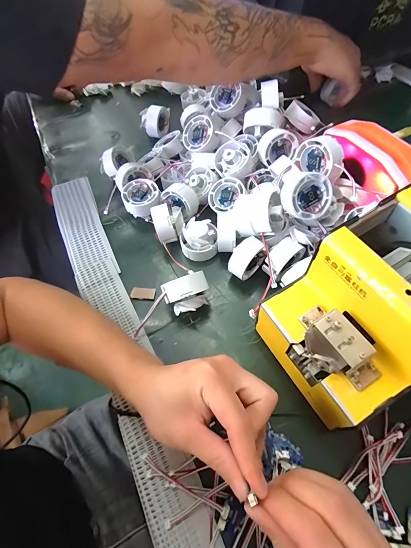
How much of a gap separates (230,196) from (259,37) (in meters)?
0.205

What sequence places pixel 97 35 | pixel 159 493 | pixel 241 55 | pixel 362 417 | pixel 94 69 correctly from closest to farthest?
1. pixel 362 417
2. pixel 159 493
3. pixel 97 35
4. pixel 94 69
5. pixel 241 55

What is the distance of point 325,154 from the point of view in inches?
13.34

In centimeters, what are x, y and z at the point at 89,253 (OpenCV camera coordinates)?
(-16.8, -3.0, 41.8)

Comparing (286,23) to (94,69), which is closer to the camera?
(94,69)

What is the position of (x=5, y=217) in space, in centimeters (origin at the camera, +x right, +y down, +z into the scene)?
(-53.4, -15.3, 76.5)

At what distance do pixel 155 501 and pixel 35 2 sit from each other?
0.476 m

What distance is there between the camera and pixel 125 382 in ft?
0.829

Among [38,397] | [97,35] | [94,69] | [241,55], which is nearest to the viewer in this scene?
[97,35]

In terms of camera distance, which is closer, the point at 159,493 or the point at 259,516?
the point at 259,516

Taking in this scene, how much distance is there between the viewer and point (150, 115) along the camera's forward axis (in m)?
0.520

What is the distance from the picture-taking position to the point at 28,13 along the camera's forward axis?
27.2 cm

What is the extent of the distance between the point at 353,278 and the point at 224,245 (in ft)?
0.588

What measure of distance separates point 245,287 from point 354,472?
0.214 metres

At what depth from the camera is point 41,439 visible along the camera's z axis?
451 millimetres

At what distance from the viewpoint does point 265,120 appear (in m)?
0.403

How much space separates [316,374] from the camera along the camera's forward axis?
0.841 ft

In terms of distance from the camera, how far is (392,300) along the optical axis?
20.8 cm

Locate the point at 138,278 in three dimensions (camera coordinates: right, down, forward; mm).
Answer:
(-90, 5, 390)

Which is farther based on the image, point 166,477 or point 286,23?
point 286,23

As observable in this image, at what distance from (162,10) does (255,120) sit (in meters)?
0.172

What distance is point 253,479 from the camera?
0.188 metres

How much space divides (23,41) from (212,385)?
0.418 m
